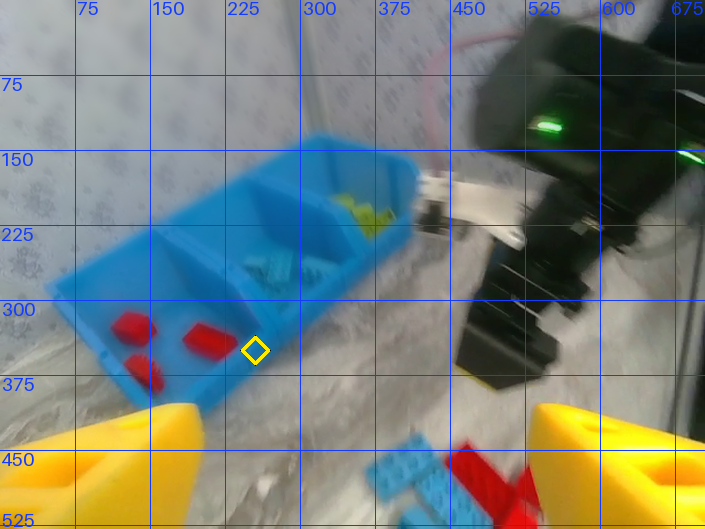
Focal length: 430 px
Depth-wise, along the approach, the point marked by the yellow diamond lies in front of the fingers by 32 centimeters.
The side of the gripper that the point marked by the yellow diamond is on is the left.
